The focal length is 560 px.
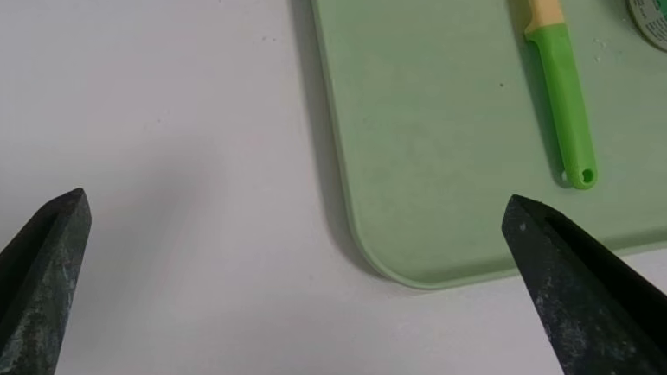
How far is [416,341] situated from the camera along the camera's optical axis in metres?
0.24

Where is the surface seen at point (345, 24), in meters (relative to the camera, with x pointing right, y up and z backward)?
(0.004, 0.071, -0.254)

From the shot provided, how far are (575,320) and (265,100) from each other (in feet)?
0.55

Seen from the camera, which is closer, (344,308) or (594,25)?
(344,308)

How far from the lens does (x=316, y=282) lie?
0.771ft

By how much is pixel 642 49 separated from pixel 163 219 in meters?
0.25

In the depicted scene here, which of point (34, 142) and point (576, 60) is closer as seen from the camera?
point (34, 142)

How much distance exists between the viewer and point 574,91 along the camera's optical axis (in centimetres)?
27.2

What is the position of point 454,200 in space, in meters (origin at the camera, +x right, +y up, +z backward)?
(0.053, -0.006, -0.258)

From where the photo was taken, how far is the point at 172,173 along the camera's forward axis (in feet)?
0.73

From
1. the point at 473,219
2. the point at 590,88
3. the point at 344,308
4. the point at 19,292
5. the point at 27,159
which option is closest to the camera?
the point at 19,292

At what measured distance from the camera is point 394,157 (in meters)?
0.25

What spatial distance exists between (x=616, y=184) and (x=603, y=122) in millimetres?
30

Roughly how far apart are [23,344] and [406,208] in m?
0.19

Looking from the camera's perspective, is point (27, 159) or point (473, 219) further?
point (473, 219)

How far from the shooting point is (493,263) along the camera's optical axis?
259mm

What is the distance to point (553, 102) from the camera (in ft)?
0.89

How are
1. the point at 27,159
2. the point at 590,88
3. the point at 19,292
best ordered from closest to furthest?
the point at 19,292 → the point at 27,159 → the point at 590,88

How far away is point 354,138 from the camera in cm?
24.7

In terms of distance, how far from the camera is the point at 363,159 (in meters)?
0.25

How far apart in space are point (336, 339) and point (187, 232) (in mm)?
77

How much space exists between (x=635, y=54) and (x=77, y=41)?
0.26 metres

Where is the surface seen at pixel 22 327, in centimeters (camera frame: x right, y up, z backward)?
(-4.7, -2.1, -7.8)
